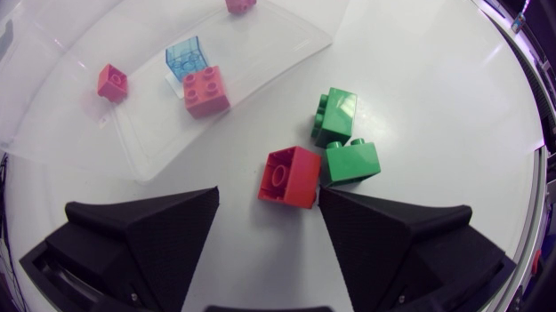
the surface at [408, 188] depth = 5.3 in
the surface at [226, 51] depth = 6.9 in
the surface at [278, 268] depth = 4.8 in
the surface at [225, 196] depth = 5.4 in
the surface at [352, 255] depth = 2.8 in
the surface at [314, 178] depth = 4.4 in
